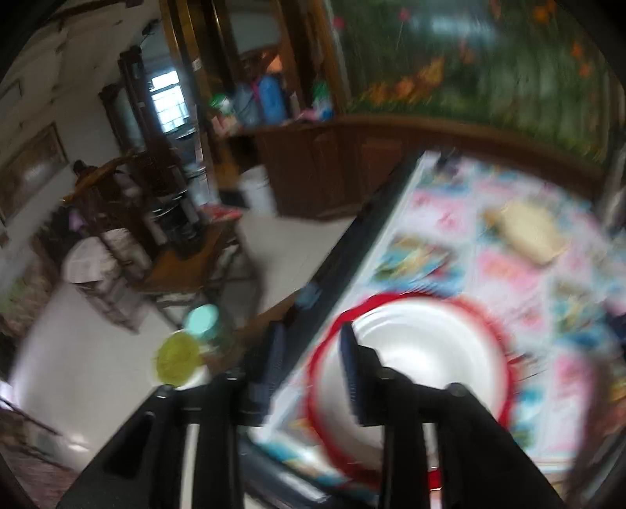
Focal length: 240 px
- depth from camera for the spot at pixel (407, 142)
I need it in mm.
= 1151
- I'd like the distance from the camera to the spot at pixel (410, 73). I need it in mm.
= 894
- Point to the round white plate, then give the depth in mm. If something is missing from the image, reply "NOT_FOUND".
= (430, 352), 196 millimeters
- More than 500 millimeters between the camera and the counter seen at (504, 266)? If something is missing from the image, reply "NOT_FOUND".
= no
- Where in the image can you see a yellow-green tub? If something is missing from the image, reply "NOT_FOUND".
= (178, 356)
